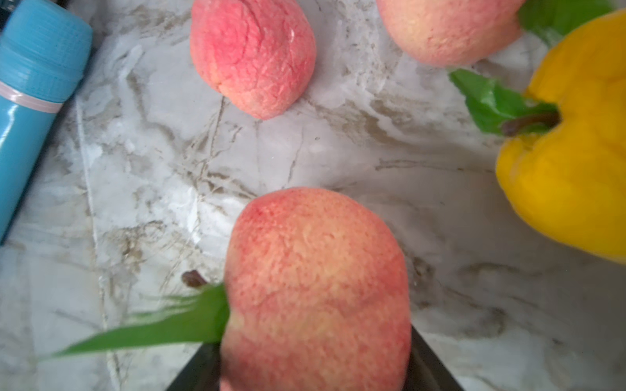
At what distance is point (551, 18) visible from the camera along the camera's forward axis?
0.288 ft

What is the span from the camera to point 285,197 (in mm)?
80

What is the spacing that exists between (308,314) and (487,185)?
10.7cm

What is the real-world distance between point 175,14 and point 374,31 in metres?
0.149

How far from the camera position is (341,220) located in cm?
7.6

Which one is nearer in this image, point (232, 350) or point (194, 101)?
point (232, 350)

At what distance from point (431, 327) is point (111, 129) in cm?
25.0

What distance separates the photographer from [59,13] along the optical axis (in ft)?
0.573

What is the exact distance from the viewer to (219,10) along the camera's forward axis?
0.102 m

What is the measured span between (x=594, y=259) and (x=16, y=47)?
0.346 metres

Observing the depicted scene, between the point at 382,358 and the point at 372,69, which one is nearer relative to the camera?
the point at 382,358

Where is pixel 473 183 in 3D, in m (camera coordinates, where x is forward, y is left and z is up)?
(0.126, -0.077, 0.006)

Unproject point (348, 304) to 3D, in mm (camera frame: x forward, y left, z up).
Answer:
(66, -9, -25)

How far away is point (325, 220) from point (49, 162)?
10.84 inches

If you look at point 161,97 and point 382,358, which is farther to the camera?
point 161,97

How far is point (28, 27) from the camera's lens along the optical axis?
0.173m

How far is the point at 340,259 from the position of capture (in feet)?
0.227

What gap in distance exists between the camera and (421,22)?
0.093 m

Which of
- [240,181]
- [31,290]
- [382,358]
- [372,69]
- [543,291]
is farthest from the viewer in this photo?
[31,290]

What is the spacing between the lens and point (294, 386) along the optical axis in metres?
0.062

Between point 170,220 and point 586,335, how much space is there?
0.738 ft

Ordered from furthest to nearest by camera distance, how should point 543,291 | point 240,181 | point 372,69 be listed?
1. point 240,181
2. point 372,69
3. point 543,291

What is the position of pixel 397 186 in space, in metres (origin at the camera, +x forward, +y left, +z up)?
(0.136, -0.044, 0.005)
